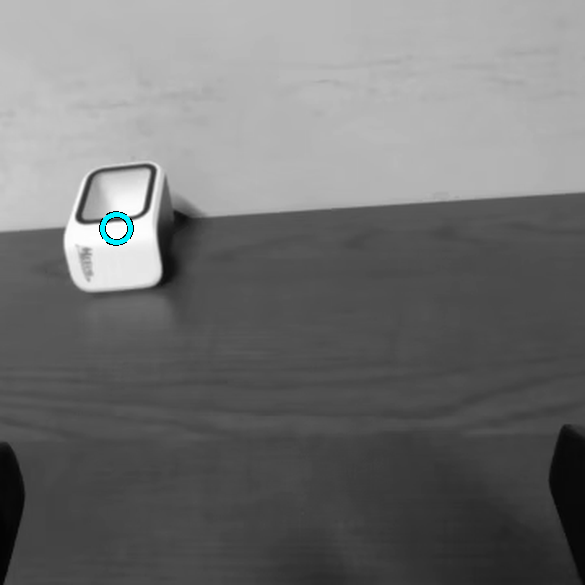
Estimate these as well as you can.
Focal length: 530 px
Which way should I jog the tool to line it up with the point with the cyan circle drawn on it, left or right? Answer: left
